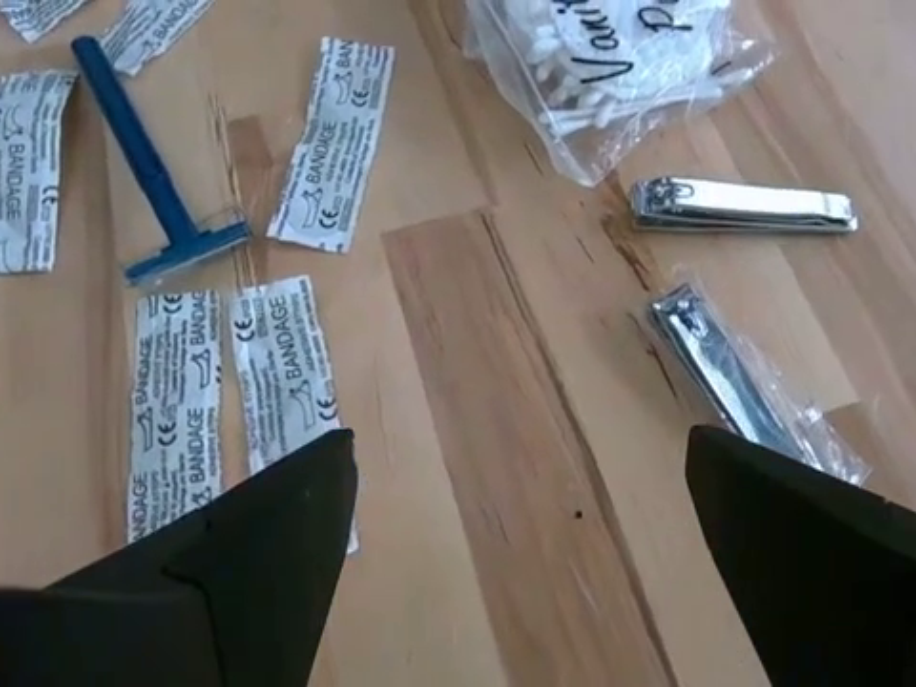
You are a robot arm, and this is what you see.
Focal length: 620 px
1. If you cut the picture in two and binned the half without the nail clipper, which half, left or right, did you bin?
Left
2. Which way should the wrist camera pan, left or right, to push the nail clipper out of the image soonest?
Left
